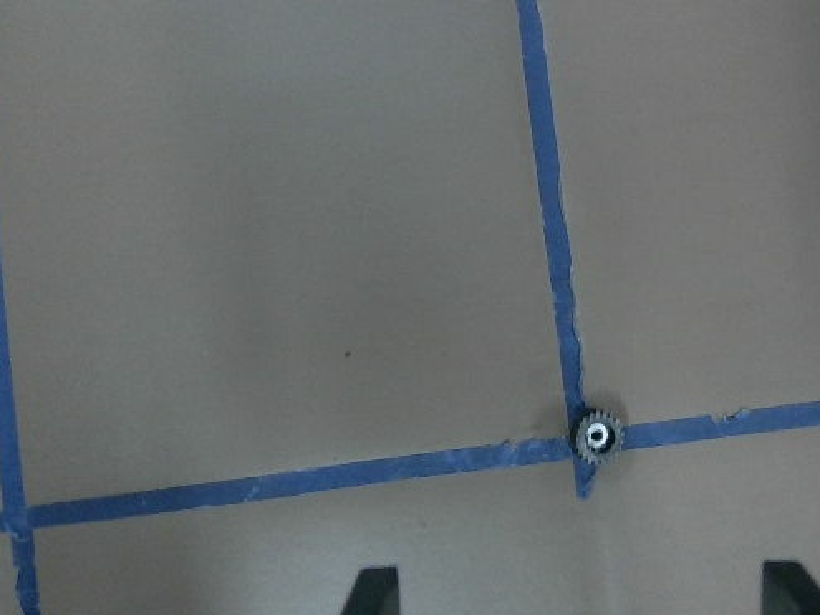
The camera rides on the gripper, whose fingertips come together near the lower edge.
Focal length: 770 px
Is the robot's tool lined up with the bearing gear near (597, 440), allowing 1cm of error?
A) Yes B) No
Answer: B) No
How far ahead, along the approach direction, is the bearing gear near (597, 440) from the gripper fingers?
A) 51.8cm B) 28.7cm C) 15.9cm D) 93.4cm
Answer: C) 15.9cm
